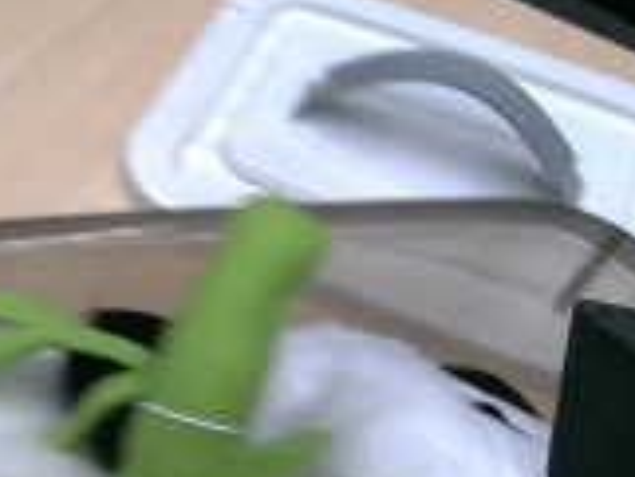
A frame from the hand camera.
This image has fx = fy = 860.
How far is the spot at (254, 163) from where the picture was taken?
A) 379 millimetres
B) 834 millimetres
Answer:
A) 379 millimetres
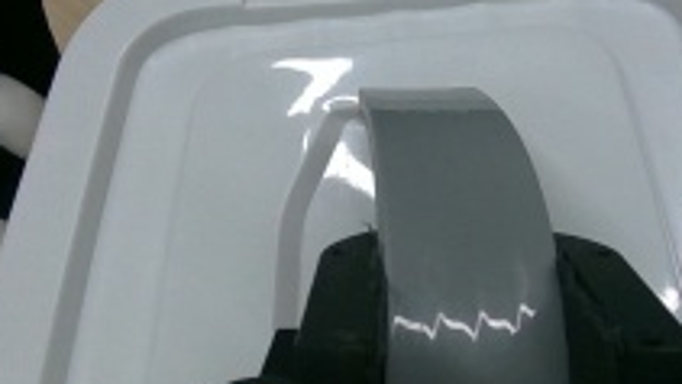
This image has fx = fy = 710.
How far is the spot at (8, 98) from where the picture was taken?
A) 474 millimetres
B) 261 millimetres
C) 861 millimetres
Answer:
B) 261 millimetres
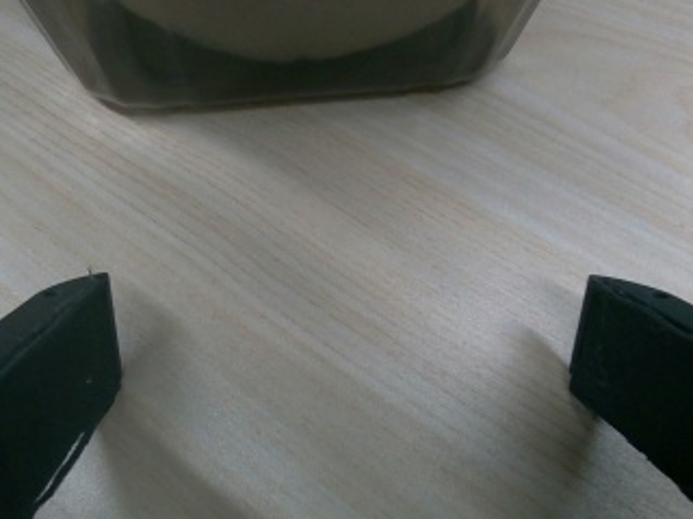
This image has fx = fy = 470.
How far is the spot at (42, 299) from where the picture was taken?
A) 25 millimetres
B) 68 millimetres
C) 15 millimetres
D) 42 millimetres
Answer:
B) 68 millimetres
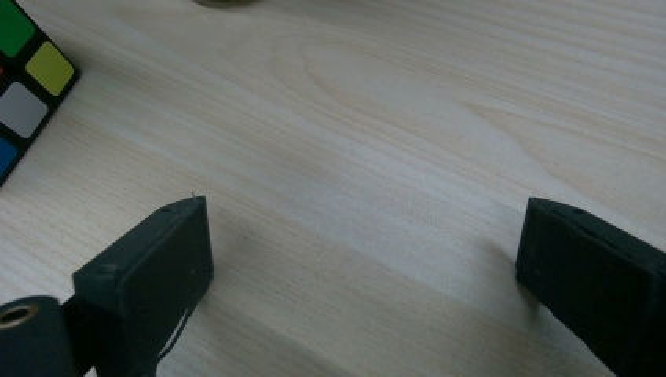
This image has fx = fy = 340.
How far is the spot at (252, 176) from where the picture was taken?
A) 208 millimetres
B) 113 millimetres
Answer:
B) 113 millimetres
